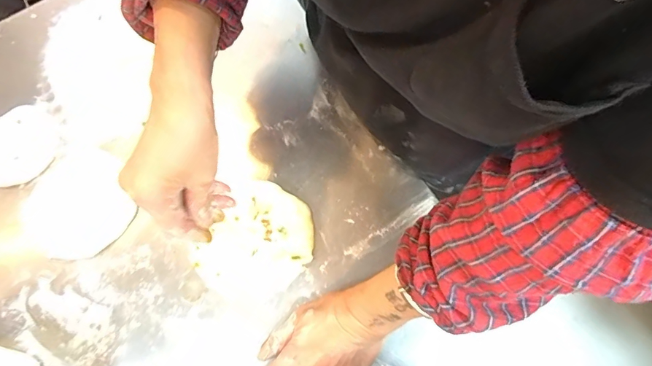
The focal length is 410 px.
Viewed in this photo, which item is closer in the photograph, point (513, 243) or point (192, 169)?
point (513, 243)

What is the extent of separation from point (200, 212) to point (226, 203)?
3.6 cm

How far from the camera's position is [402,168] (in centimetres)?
46.8

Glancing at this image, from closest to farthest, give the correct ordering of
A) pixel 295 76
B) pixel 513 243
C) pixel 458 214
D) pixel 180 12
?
pixel 513 243 < pixel 458 214 < pixel 180 12 < pixel 295 76

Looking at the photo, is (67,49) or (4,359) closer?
(4,359)

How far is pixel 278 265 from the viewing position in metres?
0.431

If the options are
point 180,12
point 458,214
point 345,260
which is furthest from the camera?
point 345,260

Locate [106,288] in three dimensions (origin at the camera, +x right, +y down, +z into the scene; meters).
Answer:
(-0.241, 0.116, 0.447)

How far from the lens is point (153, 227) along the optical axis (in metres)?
0.467

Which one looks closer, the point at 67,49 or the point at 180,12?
the point at 180,12

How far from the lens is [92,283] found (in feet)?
1.473

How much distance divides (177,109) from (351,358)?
274 millimetres

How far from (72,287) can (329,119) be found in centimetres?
34.3

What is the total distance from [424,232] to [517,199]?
9.9cm

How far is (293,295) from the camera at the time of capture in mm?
436

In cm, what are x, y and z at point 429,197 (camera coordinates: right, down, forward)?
(11.8, 1.6, 46.1)

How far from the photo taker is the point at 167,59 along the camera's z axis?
0.299m

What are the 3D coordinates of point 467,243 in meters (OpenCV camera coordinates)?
(0.086, 0.037, 0.249)

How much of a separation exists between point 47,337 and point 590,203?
1.690 ft

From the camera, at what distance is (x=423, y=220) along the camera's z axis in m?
0.310

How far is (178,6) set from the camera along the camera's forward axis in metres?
0.297

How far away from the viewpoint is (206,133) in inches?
12.38

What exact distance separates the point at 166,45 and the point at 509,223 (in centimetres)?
26.2
